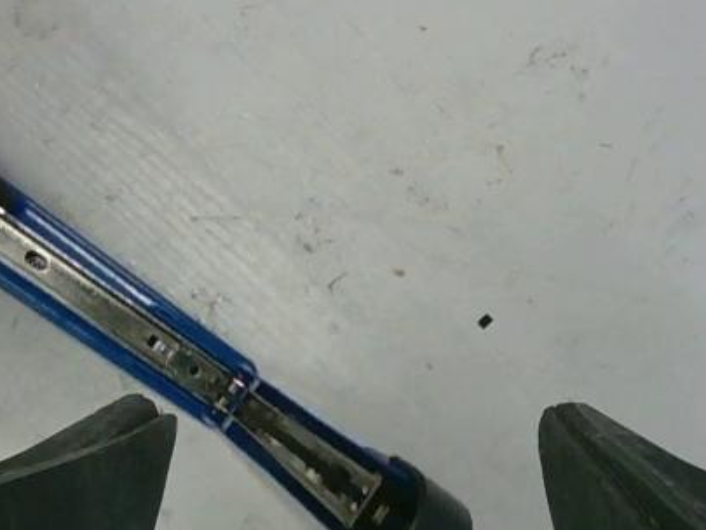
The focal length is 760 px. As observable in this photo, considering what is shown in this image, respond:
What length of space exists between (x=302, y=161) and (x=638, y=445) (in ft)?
0.816

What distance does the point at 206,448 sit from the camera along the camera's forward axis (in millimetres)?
311

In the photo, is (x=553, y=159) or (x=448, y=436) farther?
(x=553, y=159)

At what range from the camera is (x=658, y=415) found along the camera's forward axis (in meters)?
0.334

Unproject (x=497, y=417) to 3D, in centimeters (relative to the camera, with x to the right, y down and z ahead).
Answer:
(6.3, 6.7, 32.6)

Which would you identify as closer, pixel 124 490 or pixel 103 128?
pixel 124 490

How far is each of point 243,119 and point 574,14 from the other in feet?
0.543

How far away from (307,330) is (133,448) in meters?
0.203

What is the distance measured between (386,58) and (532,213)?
9.7cm

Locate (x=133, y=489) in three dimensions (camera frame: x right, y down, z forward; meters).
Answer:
(-0.036, 0.037, 0.124)

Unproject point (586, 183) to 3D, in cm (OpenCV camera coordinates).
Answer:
(10.8, -3.7, 35.1)

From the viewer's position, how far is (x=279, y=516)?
30.9cm

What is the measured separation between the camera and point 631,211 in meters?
0.351

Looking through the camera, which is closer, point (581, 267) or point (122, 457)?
point (122, 457)

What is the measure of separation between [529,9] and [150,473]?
0.303 m

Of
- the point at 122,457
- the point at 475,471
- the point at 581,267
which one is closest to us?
the point at 122,457

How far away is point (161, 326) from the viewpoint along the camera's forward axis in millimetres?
294

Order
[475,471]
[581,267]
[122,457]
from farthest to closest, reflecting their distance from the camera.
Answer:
[581,267] > [475,471] > [122,457]

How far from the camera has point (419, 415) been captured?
0.323 meters

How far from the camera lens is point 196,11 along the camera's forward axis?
0.347 m

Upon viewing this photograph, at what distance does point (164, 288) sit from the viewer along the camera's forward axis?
322 mm

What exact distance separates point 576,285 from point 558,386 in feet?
0.153

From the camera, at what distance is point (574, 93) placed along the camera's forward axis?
0.359 m
